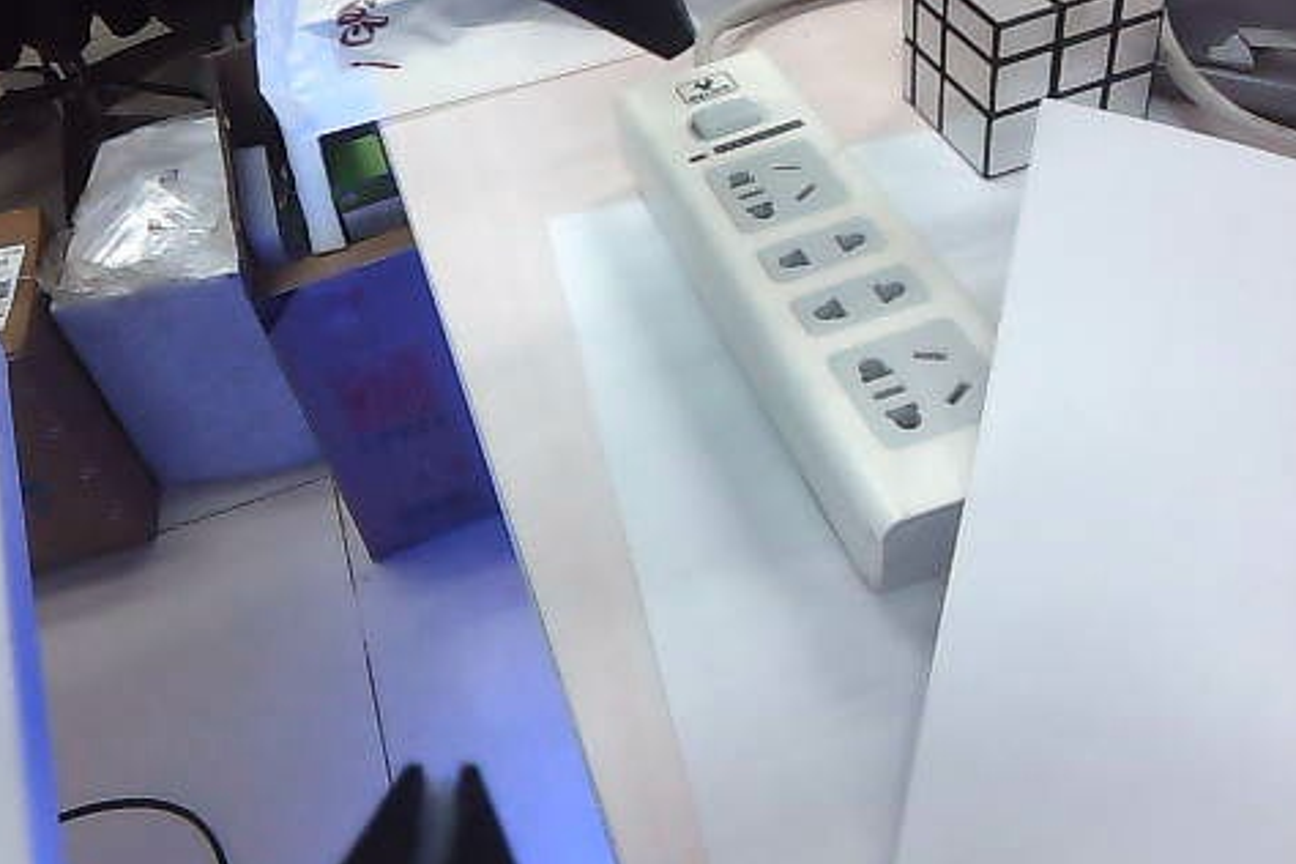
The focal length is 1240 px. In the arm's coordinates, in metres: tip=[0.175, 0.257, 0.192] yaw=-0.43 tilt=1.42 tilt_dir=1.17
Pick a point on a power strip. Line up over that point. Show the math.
Power strip: at (857, 340)
Going straight down, the gripper lands: below the picture
Offset right in the picture ≈ 0.061 m
Offset up in the picture ≈ 0.186 m
Picture right, in the arm's axes = (cos(yaw), sin(yaw)) = (cos(-0.43), sin(-0.43)) = (0.909, -0.417)
Picture up, in the arm's axes = (-sin(yaw), cos(yaw)) = (0.417, 0.909)
Move = offset right · picture right + offset up · picture up = 0.061 · (0.909, -0.417) + 0.186 · (0.417, 0.909) = (0.133, 0.144) m
Target = tip + move = (0.175, 0.257) + (0.133, 0.144) = (0.308, 0.401) m
Distance to move = √(0.133² + 0.144²) = 0.196 m
Lined up before the move (within 0.02 m)? 0.196 ≥ 0.02, so no
